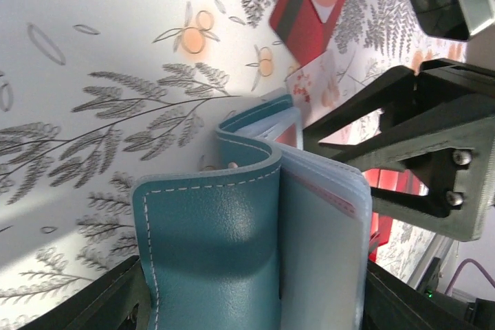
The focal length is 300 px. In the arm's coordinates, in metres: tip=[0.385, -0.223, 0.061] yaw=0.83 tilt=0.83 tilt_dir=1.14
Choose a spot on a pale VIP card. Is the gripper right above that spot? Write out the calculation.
Pale VIP card: pixel (312, 84)
Going straight down, the gripper lands at: (249, 271)
Offset right in the picture ≈ 0.109 m
Offset up in the picture ≈ 0.063 m
Picture right, in the arm's axes = (cos(yaw), sin(yaw)) = (cos(0.83), sin(0.83)) = (0.675, 0.738)
Picture up, in the arm's axes = (-sin(yaw), cos(yaw)) = (-0.738, 0.675)
Move = offset right · picture right + offset up · picture up = 0.109 · (0.675, 0.738) + 0.063 · (-0.738, 0.675) = (0.027, 0.123) m
New position = tip + move = (0.385, -0.223) + (0.027, 0.123) = (0.412, -0.100) m
Distance to move = √(0.027² + 0.123²) = 0.126 m
Lined up (within 0.02 m)? 0.126 ≥ 0.02, so no
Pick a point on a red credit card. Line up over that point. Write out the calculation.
Red credit card: pixel (304, 34)
Going straight down, the gripper lands at: (249, 271)
Offset right in the picture ≈ 0.099 m
Offset up in the picture ≈ 0.092 m
Picture right, in the arm's axes = (cos(yaw), sin(yaw)) = (cos(0.83), sin(0.83)) = (0.675, 0.738)
Picture up, in the arm's axes = (-sin(yaw), cos(yaw)) = (-0.738, 0.675)
Move = offset right · picture right + offset up · picture up = 0.099 · (0.675, 0.738) + 0.092 · (-0.738, 0.675) = (-0.001, 0.135) m
New position = tip + move = (0.385, -0.223) + (-0.001, 0.135) = (0.384, -0.088) m
Distance to move = √((-0.001)² + 0.135²) = 0.135 m
Already lined up (within 0.02 m)? 0.135 ≥ 0.02, so no
